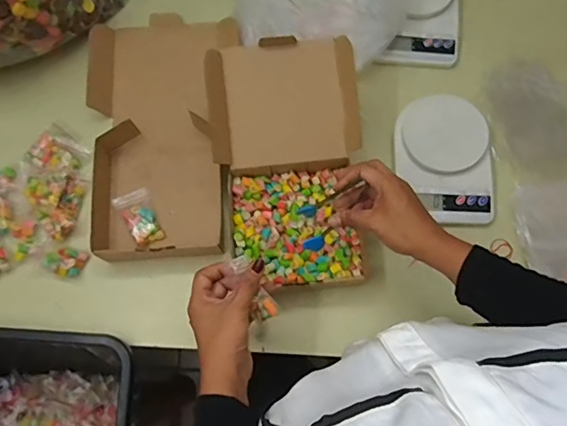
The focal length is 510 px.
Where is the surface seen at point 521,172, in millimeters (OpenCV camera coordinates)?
(324, -55, 692)

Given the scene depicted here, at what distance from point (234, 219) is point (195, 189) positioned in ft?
0.261

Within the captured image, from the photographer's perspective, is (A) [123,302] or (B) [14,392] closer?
(A) [123,302]

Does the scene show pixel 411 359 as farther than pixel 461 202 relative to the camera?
No

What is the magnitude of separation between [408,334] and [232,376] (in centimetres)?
17.9

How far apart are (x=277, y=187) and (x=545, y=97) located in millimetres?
398

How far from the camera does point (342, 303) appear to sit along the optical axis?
2.129ft

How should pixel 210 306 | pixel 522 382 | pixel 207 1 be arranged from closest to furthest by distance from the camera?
pixel 522 382 → pixel 210 306 → pixel 207 1

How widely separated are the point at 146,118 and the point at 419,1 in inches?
16.65

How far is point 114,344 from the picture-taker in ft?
2.021

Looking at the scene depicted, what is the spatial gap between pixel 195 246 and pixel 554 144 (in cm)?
51.0

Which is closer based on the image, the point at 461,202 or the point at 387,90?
the point at 461,202

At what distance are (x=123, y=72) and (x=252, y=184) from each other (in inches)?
10.76

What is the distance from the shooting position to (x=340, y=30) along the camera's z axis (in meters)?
0.720

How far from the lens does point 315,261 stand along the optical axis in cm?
63.5

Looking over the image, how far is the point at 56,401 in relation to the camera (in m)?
0.809

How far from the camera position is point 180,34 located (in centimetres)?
76.3

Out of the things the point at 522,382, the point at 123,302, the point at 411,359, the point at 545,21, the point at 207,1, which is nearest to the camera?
the point at 522,382

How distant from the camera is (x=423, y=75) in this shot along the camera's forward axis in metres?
0.744

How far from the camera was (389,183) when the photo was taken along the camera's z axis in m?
0.549

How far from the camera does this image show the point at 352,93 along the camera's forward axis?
628 mm

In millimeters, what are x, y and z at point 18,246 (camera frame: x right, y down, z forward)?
(-349, 44, 669)

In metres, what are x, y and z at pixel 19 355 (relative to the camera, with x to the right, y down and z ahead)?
(-0.440, 0.237, 0.846)
